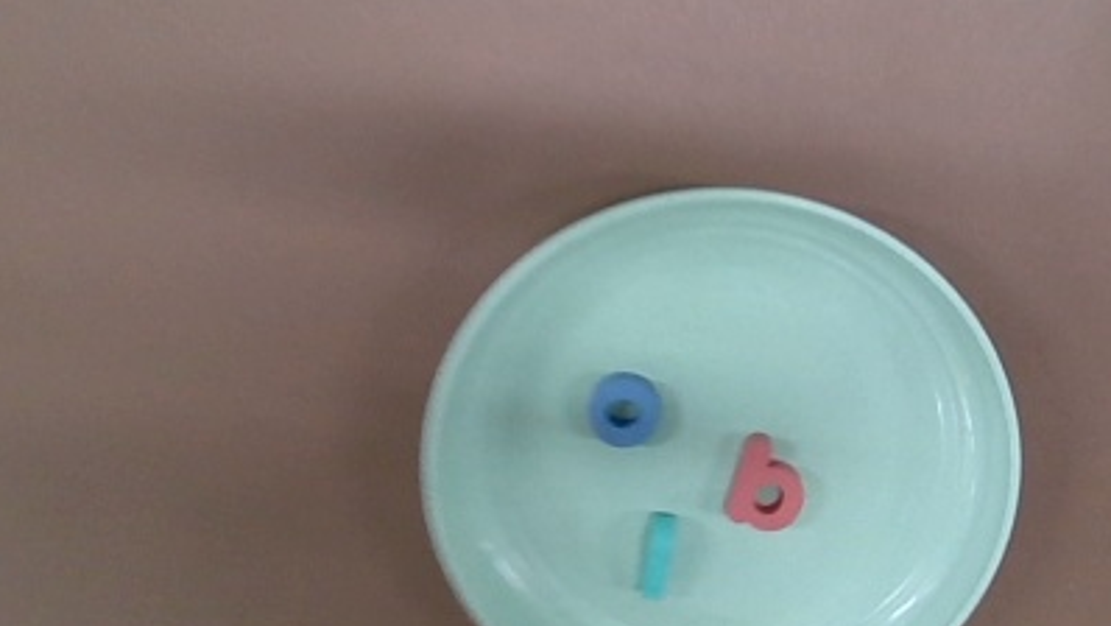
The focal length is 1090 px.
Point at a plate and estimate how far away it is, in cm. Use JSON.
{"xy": [777, 319], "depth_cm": 36.2}
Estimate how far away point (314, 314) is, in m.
0.37
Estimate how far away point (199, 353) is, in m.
0.38
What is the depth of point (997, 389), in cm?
34.7
